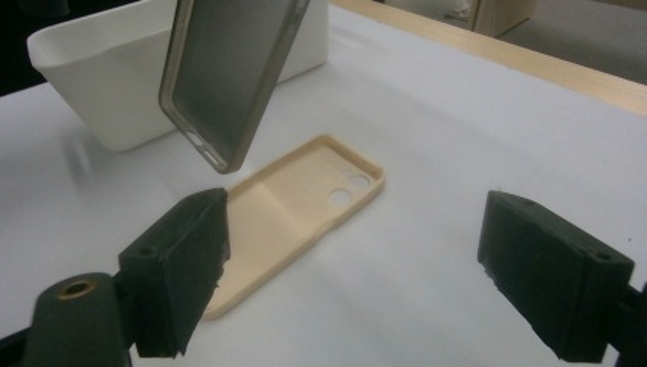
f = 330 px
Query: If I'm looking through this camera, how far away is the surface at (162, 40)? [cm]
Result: 27.2
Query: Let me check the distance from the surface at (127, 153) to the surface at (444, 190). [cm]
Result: 28.9
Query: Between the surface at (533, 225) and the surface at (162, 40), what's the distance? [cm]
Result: 29.6
